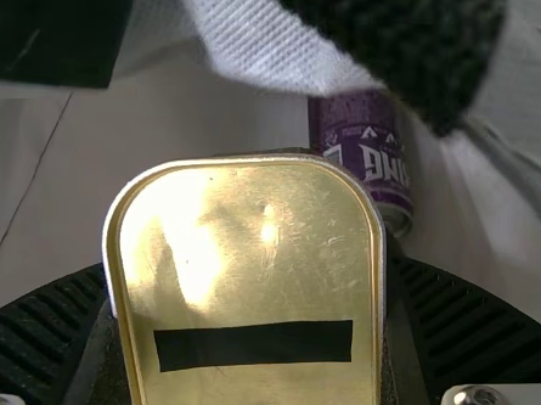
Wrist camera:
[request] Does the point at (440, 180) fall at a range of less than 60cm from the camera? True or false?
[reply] True.
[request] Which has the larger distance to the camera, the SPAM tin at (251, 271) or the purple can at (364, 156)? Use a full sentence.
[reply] In terms of distance to the camera, between the SPAM tin at (251, 271) and the purple can at (364, 156) the larger belongs to the purple can.
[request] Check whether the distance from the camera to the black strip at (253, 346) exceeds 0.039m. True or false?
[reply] True.
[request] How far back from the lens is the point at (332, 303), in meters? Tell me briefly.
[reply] Measured from the camera, the point at (332, 303) is 0.09m away.
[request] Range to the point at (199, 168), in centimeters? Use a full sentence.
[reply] The range from the camera to the point at (199, 168) is 9cm.
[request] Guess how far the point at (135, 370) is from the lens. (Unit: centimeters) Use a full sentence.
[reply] The distance from the camera to the point at (135, 370) is 10cm.
